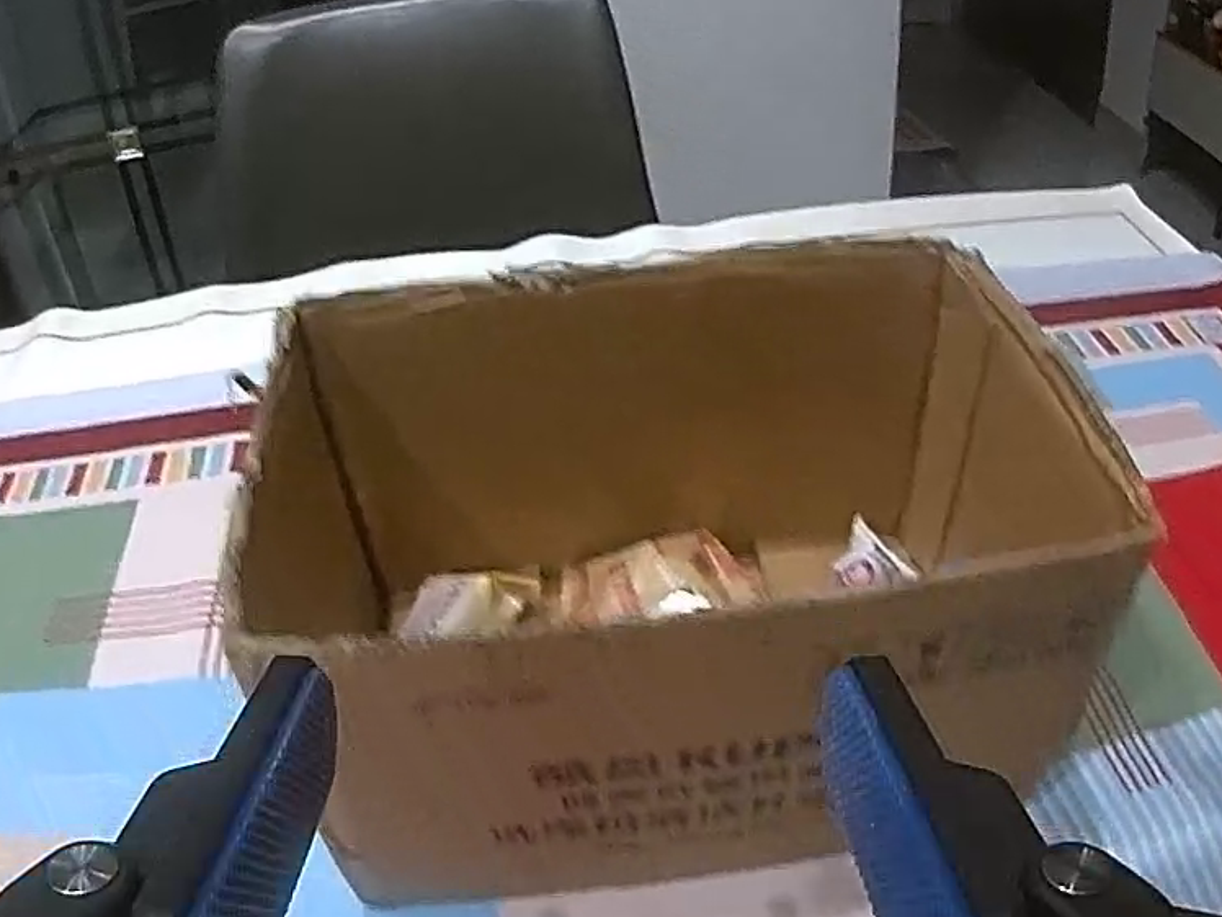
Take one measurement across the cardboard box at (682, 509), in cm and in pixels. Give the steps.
Physical size ≈ 19.5 cm
Opposite edges: (655, 266), (723, 868)
Size in pixels = √((723 - 655)² + (868 - 266)²) = 606 px
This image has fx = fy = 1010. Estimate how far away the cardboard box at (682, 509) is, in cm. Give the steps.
Depth = focal length · physical size / size in pixels = 1010 · 19.5 / 606 = 32.5 cm
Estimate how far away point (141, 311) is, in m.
0.634
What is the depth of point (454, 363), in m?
0.337
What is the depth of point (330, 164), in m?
0.851
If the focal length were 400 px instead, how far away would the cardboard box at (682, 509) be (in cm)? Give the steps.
Depth = focal length · physical size / size in pixels = 400 · 19.5 / 606 = 12.9 cm
